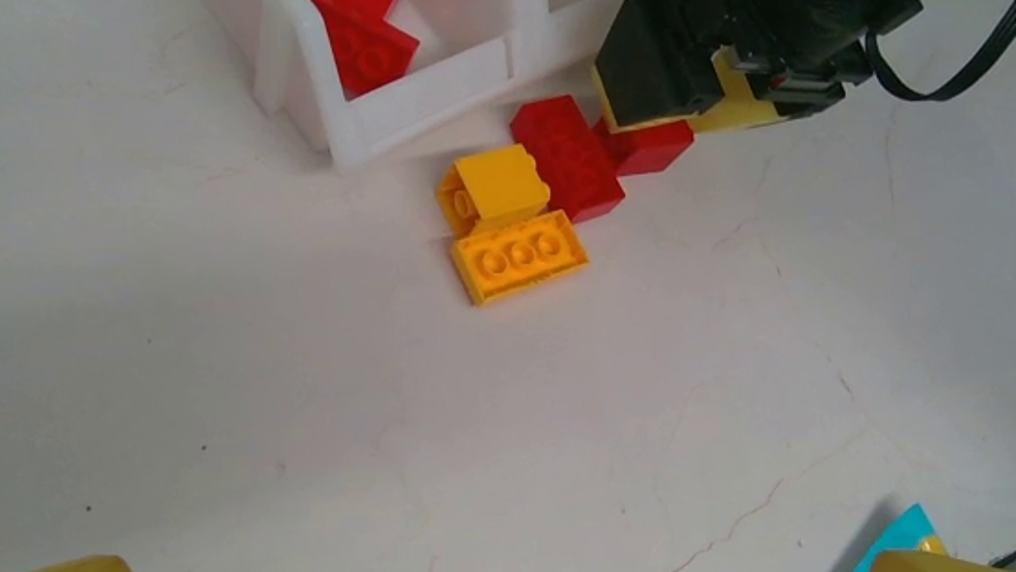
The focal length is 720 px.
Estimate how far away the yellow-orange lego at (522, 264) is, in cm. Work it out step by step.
True span ≈ 3.0 cm
Opposite edges: (509, 227), (530, 286)
Span in the image = √((530 - 509)² + (286 - 227)²) = 63 px
Depth = focal length × true span / span in the image = 720 × 3.0 / 63 = 34.3 cm
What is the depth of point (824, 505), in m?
0.374
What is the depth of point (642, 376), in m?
0.360
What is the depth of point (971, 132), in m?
0.537
